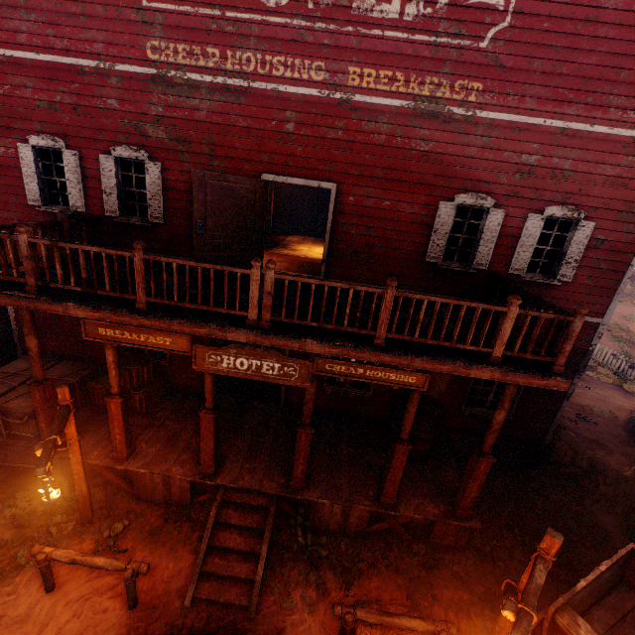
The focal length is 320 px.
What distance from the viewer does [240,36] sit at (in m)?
6.50

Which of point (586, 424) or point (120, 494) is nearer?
point (120, 494)

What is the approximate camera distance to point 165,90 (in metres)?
6.93

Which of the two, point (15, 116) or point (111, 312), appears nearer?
point (111, 312)

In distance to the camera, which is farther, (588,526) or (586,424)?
(586,424)

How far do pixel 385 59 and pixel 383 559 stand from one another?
10.4 meters

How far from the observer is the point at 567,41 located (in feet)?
20.0

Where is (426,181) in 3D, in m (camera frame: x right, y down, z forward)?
(2.44, -3.07, 7.14)

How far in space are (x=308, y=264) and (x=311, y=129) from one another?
380 centimetres

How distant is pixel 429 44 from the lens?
20.6ft

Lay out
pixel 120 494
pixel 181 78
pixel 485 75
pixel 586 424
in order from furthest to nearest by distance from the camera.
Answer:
pixel 586 424
pixel 120 494
pixel 181 78
pixel 485 75

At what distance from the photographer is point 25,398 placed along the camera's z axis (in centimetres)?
736

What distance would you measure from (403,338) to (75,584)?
23.9 feet

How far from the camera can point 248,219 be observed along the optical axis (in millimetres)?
7402

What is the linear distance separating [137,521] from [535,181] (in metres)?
11.4

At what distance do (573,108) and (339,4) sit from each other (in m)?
5.14

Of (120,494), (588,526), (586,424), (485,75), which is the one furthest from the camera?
(586,424)

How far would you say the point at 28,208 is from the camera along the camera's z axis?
809cm

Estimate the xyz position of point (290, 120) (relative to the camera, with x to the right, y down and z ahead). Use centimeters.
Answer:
(-60, -430, 693)

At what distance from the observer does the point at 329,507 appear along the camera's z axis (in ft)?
22.6

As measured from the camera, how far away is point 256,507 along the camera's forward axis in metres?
7.46

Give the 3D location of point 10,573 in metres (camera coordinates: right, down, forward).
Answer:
(-5.53, 4.62, 5.72)

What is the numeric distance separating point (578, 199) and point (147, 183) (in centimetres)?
988
